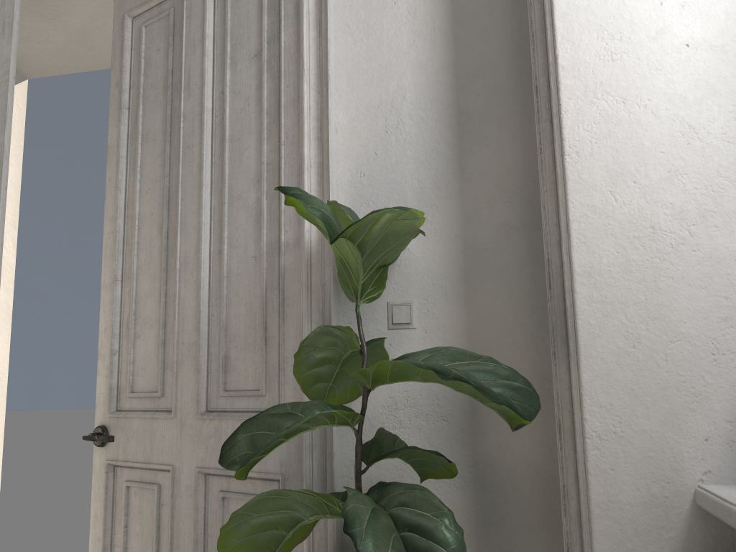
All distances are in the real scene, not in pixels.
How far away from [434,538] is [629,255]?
0.71 m

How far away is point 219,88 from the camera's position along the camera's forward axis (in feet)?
7.38

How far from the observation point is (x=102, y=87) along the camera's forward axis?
1502 inches

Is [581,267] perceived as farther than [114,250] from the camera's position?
No

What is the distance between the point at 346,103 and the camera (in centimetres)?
194

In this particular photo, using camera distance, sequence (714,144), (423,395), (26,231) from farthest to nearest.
(26,231)
(423,395)
(714,144)

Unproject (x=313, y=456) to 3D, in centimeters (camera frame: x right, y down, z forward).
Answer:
(-15, 49, 179)

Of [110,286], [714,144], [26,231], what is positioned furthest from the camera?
[26,231]

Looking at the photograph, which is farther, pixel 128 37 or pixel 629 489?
pixel 128 37

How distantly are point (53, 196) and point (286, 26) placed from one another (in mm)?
42614

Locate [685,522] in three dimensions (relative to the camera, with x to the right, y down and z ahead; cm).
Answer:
(63, 47, 126)

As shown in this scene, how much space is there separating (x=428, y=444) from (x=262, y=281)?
2.35 feet

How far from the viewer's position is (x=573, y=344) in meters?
1.36

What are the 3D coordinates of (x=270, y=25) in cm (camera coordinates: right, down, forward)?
(-33, -86, 214)

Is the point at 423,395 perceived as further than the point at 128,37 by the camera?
No

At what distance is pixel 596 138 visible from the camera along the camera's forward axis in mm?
1407

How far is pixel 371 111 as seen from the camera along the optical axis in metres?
1.92

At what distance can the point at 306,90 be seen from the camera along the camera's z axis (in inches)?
77.2

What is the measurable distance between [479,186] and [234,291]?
0.85 m

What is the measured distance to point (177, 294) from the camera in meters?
2.21

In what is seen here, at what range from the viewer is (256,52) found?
2.16m

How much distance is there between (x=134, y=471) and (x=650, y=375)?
177 centimetres

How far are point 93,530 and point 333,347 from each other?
1.39 metres
